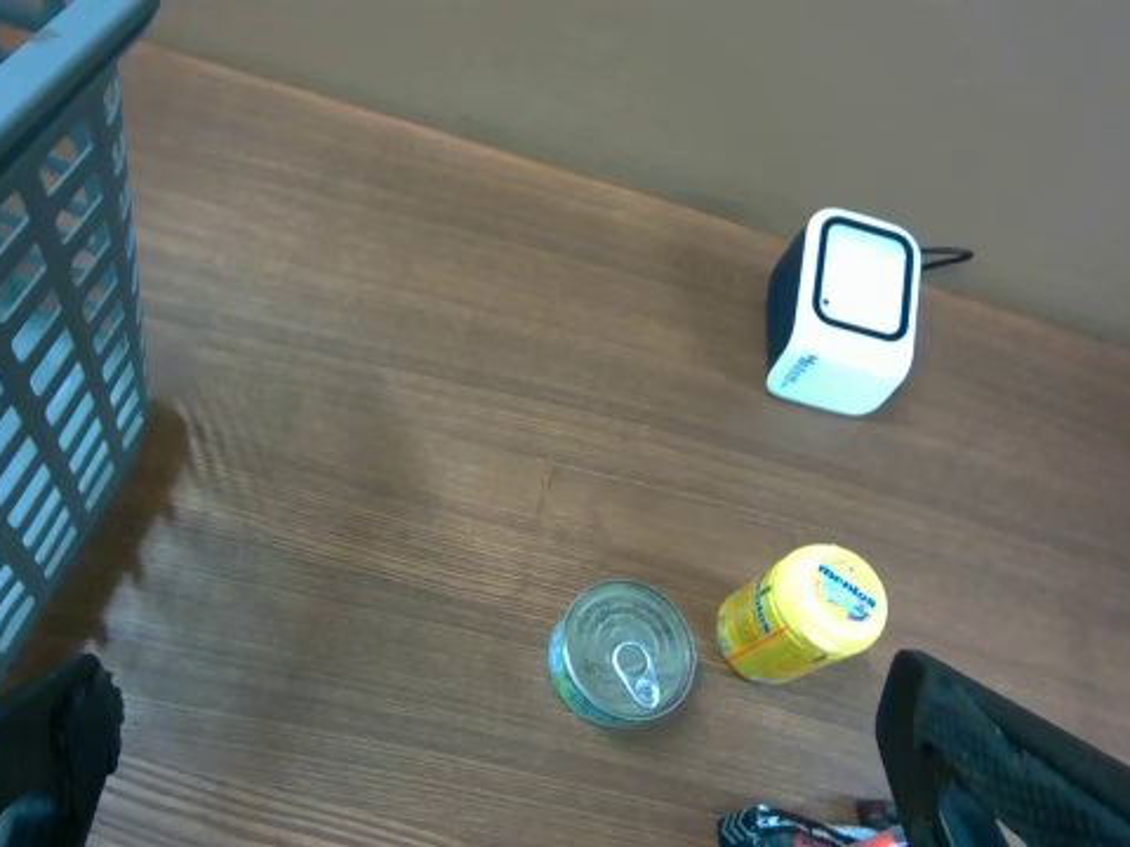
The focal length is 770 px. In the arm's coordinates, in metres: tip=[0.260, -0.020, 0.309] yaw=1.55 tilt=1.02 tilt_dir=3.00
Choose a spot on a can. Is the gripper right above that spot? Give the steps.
Can: pixel (622, 657)
Going straight down, the gripper lands at: (360, 842)
Error right in the image ≈ 0.127 m
Error up in the image ≈ 0.089 m
Image right, in the arm's axes = (cos(yaw), sin(yaw)) = (cos(1.55), sin(1.55)) = (0.021, 1.000)
Image up, in the arm's axes = (-sin(yaw), cos(yaw)) = (-1.000, 0.021)
Move = error right × image right + error up × image up = 0.127 × (0.021, 1.000) + 0.089 × (-1.000, 0.021) = (-0.086, 0.129) m
New position = tip + move = (0.260, -0.020) + (-0.086, 0.129) = (0.174, 0.109) m
Distance to move = √((-0.086)² + 0.129²) = 0.155 m
Lined up (within 0.02 m)? 0.155 ≥ 0.02, so no
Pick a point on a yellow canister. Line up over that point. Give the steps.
Yellow canister: pixel (806, 615)
Going straight down, the gripper lands at: (360, 842)
Error right in the image ≈ 0.204 m
Error up in the image ≈ 0.099 m
Image right, in the arm's axes = (cos(yaw), sin(yaw)) = (cos(1.55), sin(1.55)) = (0.021, 1.000)
Image up, in the arm's axes = (-sin(yaw), cos(yaw)) = (-1.000, 0.021)
Move = error right × image right + error up × image up = 0.204 × (0.021, 1.000) + 0.099 × (-1.000, 0.021) = (-0.095, 0.206) m
New position = tip + move = (0.260, -0.020) + (-0.095, 0.206) = (0.165, 0.186) m
Distance to move = √((-0.095)² + 0.206²) = 0.227 m
Lined up to begin with (within 0.02 m)? 0.227 ≥ 0.02, so no
